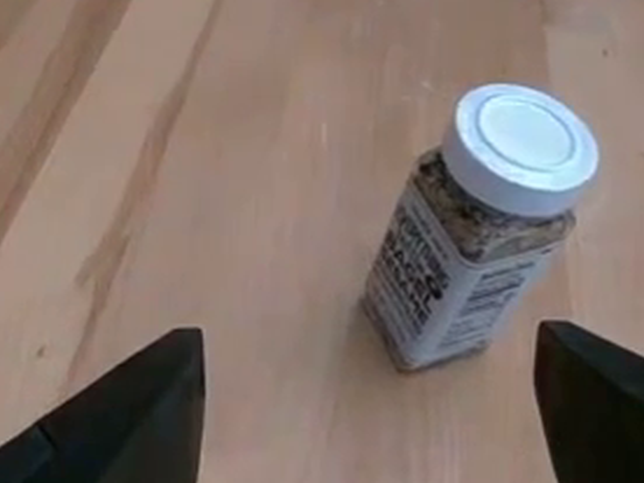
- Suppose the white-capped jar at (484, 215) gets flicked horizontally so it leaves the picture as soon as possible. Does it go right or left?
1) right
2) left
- 1
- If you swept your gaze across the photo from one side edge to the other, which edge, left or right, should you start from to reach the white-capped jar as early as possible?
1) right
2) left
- 1
